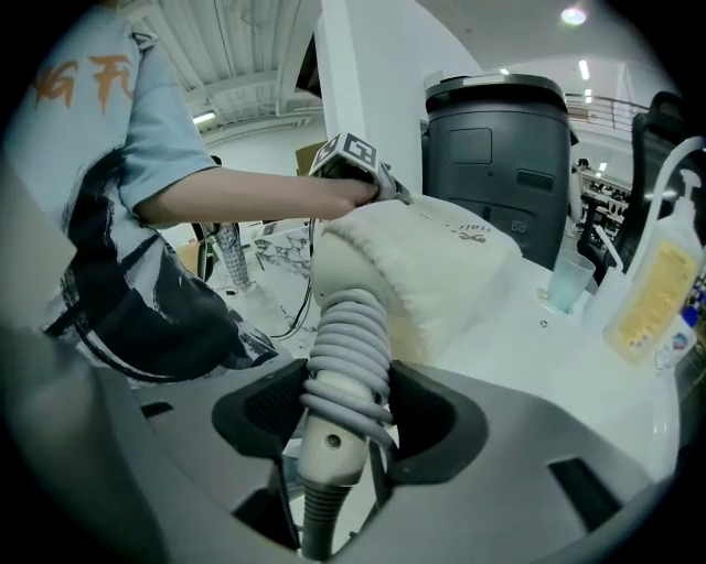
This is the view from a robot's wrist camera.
Question: Where along the depth axis is point (434, 151), counting from the camera in millimeters? Leave out the unit.
Answer: 529

Question: Depth of point (361, 202) from the viewer in millimeters? Leave out the unit.
Answer: 228

Question: What's the straight distance from point (280, 190) over to point (333, 401) in millimeters? Leave out the unit.
Answer: 215

Question: Which object, point (300, 212) or point (333, 401), has more distance to the camera?
Answer: point (300, 212)

Question: Find the real distance, not the image one, between point (317, 354) and point (448, 150). I need it in millimeters. Leave out the unit.
Answer: 743

Question: How far away from the viewer does point (280, 190) sit in millimeters? Leave out the unit.
Answer: 178

Question: Q: distance between point (361, 202) and point (434, 151) in millimeters? Leave out the unit.
Answer: 592

